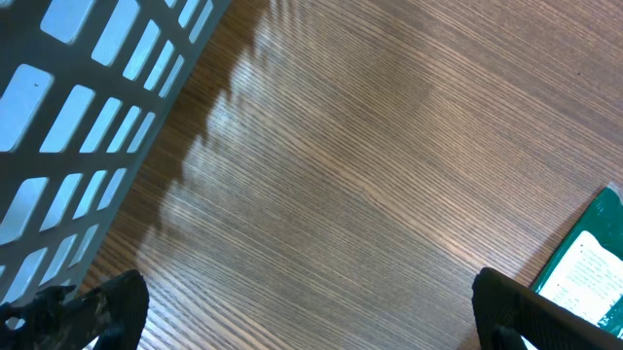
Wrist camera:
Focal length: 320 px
Operator: In relation to the large green packet at column 578, row 281, is the grey basket at column 100, row 54 right or left in the image?
Robot: left
Operator: Which way, closer to the camera or farther from it, must the large green packet at column 578, row 281 be carried to arrive at the grey basket at column 100, row 54?
Robot: closer
Operator: For moving the grey basket at column 100, row 54 to the large green packet at column 578, row 281, state the direction in the image: up or down.
Robot: down
